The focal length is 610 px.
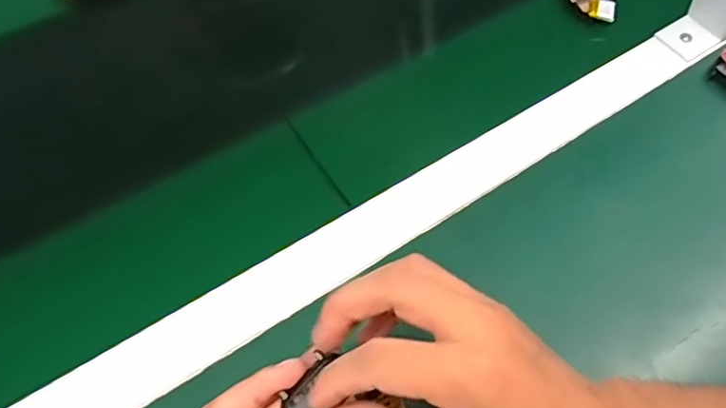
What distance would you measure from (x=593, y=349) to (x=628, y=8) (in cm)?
39.6

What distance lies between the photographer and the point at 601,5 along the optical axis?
1.534ft

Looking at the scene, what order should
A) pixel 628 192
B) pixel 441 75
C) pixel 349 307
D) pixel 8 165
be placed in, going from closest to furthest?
pixel 349 307 → pixel 628 192 → pixel 441 75 → pixel 8 165

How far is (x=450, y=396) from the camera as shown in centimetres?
24.8

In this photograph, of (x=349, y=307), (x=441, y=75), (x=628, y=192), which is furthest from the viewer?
(x=441, y=75)

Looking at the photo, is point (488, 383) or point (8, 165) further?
point (8, 165)

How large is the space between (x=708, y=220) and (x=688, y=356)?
98mm

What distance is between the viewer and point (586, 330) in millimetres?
358

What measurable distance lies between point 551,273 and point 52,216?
3.654ft

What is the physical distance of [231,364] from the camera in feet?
1.25

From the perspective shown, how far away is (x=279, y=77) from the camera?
1038 mm

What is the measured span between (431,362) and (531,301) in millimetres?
146

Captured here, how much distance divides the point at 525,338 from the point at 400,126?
58.7 centimetres

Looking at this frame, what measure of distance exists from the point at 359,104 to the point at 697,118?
49.6 cm

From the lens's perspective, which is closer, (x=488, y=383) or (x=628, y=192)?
(x=488, y=383)

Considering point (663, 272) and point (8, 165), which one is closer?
point (663, 272)

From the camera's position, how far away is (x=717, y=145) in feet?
1.34

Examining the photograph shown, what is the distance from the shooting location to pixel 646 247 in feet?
1.23

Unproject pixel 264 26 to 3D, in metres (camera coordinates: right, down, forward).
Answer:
(-0.151, -0.288, 1.023)

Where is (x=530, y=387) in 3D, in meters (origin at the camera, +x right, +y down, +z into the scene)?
(0.071, 0.077, 0.255)

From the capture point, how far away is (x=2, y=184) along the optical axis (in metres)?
1.15

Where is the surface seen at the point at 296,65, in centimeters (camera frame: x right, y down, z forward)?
(-10.4, -23.2, 104.7)

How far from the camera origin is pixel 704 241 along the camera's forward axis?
0.37 metres
